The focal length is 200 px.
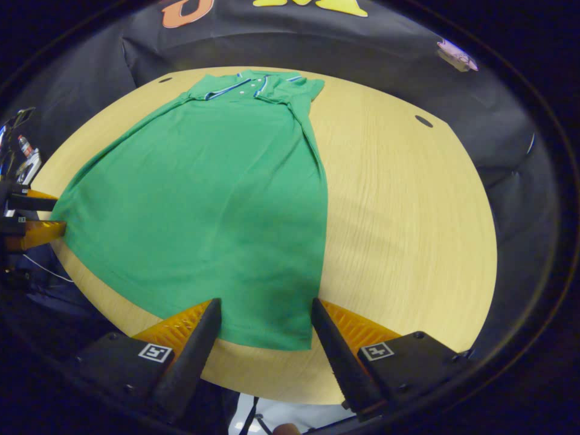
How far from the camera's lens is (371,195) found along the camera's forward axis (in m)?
0.210

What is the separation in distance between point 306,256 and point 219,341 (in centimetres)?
11.8

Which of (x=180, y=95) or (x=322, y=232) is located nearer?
(x=322, y=232)

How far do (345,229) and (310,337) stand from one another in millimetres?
119

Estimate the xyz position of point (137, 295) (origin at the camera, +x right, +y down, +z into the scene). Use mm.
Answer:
(-145, 87, 129)

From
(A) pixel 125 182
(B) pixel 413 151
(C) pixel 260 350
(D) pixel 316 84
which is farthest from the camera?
(D) pixel 316 84

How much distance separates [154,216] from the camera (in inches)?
6.61

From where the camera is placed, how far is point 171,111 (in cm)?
26.1

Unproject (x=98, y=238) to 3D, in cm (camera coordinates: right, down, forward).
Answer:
(-22.6, 2.8, 14.3)

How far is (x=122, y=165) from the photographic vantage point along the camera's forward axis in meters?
0.191

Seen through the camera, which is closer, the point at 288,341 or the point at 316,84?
the point at 288,341

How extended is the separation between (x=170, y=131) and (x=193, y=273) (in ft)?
0.809

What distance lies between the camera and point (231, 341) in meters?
0.128

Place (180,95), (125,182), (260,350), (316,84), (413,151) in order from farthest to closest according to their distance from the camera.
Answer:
1. (316,84)
2. (180,95)
3. (413,151)
4. (125,182)
5. (260,350)

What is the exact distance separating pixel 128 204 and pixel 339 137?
0.990ft

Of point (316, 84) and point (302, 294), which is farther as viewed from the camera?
point (316, 84)

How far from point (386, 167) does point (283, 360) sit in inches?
11.08

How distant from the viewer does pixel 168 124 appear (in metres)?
0.239

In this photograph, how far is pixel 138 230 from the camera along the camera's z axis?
15.8 cm

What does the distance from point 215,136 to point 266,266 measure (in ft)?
0.674

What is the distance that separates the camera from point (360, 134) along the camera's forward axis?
269mm

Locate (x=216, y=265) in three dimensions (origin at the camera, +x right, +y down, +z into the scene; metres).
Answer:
(-0.064, 0.048, 0.157)

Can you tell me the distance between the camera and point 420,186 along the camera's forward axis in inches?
9.05
